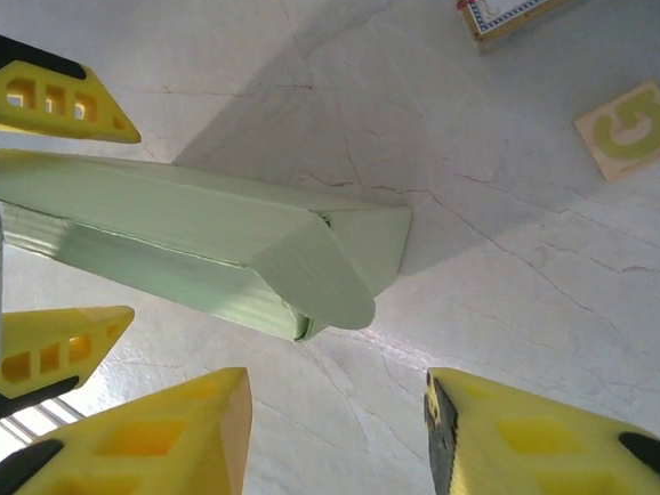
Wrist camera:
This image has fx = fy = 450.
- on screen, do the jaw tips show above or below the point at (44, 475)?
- In the image, the jaw tips are above the point at (44, 475).
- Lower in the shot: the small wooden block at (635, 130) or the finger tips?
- The finger tips are lower in the shot.
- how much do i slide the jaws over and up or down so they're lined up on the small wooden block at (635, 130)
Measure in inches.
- Approximately 4.6 inches to the right and 1.1 inches up.
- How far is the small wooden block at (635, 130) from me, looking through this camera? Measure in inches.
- 6.8 inches from the camera.
